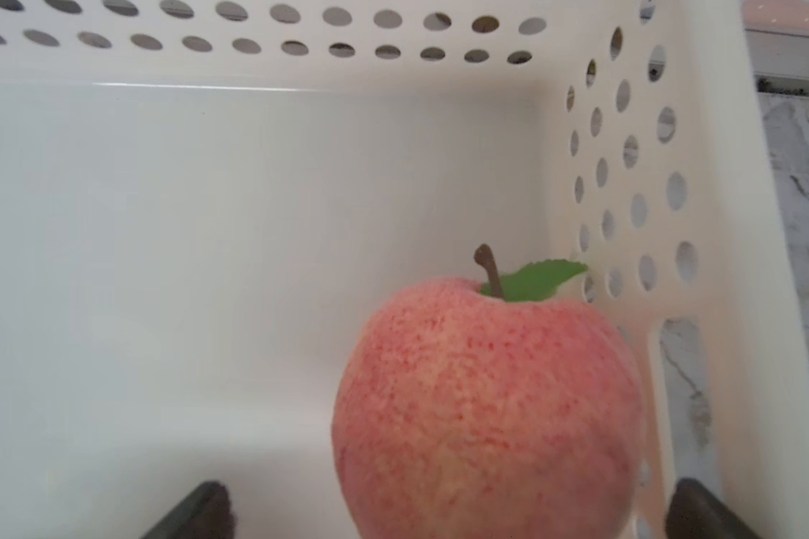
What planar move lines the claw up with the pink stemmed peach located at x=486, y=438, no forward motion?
right 0.6cm; up 1.7cm

